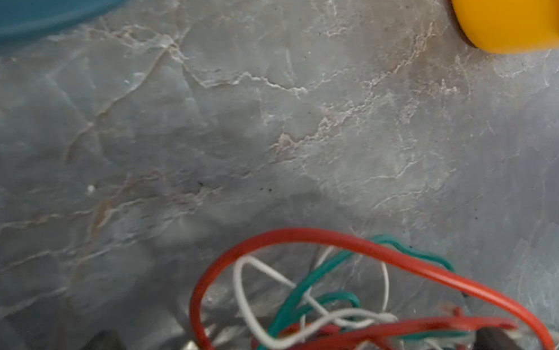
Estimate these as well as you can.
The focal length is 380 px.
Quick one: depth of the spot at (x=444, y=301), in metres? Number only. -> 0.217
In this photo, does the spot at (x=94, y=255) lie less than 0.083 m from the point the shot was taken from? -> no
Length of the straight line joining the spot at (x=102, y=284) and the spot at (x=276, y=305), in metres? Number only. -> 0.063
